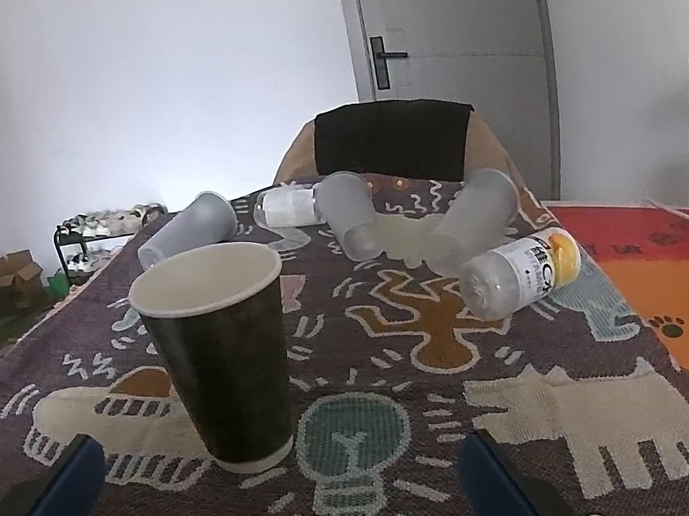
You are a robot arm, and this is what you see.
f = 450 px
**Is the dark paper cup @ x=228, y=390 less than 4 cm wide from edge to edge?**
no

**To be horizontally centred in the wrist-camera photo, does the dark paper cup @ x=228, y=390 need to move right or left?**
right

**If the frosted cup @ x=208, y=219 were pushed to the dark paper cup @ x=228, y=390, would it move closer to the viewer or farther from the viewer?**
closer

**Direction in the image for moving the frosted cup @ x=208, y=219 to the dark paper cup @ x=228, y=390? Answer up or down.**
down

